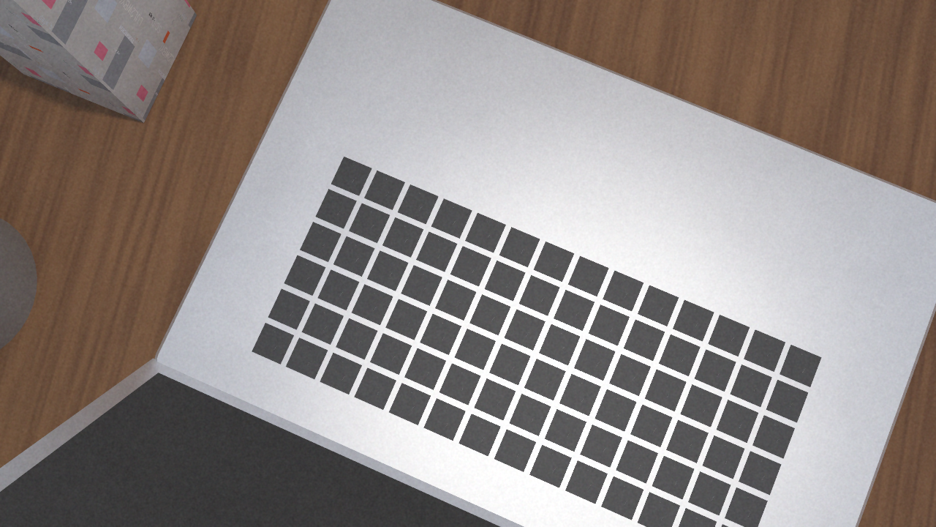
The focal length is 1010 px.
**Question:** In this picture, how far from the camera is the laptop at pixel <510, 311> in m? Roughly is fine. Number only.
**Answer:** 0.51

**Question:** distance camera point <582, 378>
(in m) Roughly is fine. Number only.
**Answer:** 0.50

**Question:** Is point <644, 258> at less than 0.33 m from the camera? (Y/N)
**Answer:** N

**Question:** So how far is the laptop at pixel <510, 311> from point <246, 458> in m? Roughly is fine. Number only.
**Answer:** 0.15

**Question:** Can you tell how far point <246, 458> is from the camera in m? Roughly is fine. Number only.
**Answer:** 0.46

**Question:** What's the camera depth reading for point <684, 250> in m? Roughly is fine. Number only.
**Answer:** 0.51

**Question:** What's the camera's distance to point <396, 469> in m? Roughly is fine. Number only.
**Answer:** 0.50

